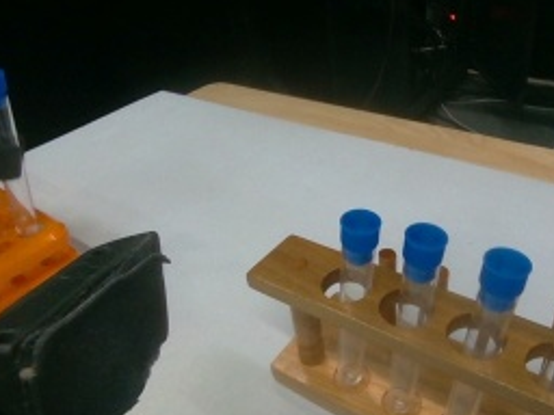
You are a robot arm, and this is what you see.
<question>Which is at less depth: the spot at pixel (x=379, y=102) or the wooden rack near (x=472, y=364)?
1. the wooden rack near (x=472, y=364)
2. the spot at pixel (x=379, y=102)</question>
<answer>1</answer>
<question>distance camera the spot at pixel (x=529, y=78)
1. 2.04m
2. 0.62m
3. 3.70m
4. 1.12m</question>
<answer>1</answer>
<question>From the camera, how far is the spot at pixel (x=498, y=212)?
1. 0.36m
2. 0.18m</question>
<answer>1</answer>
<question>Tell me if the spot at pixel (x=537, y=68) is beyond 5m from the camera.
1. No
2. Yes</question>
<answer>1</answer>
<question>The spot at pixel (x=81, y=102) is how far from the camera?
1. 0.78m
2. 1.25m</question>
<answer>2</answer>
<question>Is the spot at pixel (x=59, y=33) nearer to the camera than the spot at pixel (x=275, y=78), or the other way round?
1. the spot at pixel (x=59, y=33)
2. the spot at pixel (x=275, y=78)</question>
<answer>1</answer>
